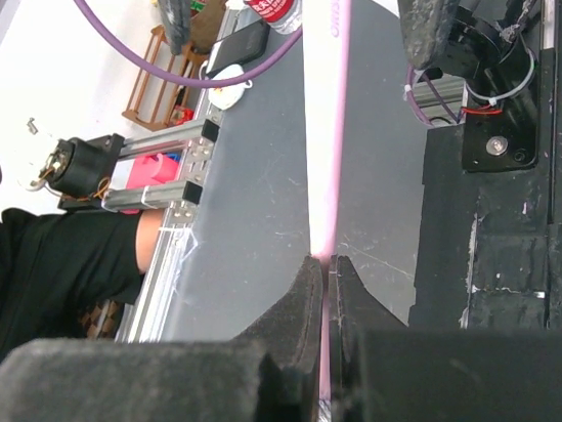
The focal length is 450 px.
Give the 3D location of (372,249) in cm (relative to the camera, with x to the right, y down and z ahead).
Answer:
(9.7, 4.1, 46.3)

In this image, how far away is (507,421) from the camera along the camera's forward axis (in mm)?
29

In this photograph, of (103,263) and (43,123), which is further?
(103,263)

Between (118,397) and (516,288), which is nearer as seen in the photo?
(118,397)

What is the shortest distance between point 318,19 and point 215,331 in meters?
0.517

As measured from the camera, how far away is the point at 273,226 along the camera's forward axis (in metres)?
0.578

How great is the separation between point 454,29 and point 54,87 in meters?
2.103

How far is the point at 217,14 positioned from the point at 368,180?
2.023 m

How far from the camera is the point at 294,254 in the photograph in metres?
0.536

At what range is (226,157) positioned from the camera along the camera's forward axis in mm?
702

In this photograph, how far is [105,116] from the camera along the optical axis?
221.6 centimetres

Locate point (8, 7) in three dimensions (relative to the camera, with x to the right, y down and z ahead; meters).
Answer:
(-1.104, -0.833, 1.937)

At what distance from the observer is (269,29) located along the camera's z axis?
0.741m

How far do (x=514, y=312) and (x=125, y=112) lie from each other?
218.4cm

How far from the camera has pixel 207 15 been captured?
224.5cm

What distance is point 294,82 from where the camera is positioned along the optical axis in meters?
0.651
